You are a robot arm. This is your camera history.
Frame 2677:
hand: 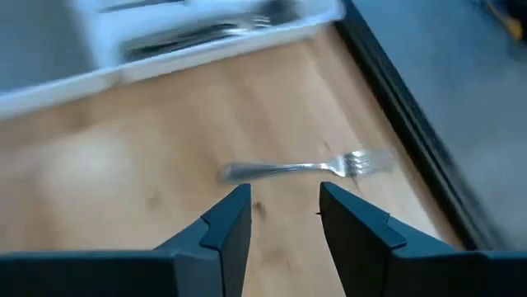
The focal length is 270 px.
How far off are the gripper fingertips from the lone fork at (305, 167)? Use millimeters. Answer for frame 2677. 192 mm
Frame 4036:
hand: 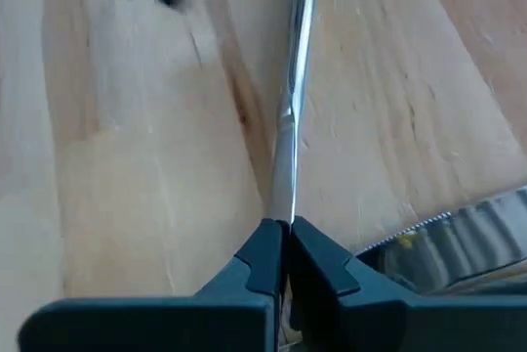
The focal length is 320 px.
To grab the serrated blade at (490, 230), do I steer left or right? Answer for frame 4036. right
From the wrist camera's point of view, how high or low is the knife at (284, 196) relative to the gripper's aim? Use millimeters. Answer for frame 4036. 10 mm up
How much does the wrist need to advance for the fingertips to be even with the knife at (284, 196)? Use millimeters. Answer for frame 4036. 7 mm
